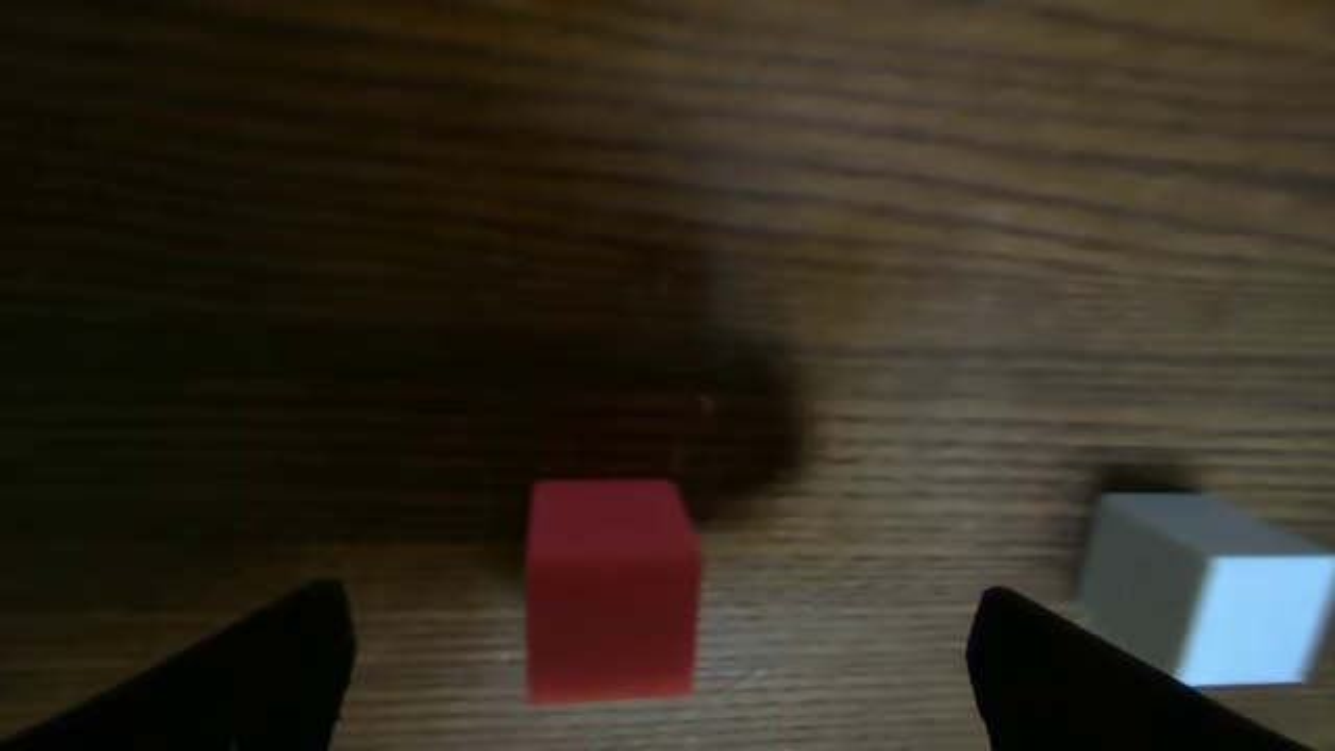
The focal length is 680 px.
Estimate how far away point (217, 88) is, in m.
0.10
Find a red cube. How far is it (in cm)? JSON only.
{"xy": [608, 585], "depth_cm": 9.4}
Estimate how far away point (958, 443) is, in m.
0.13
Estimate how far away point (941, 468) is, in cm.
13.2
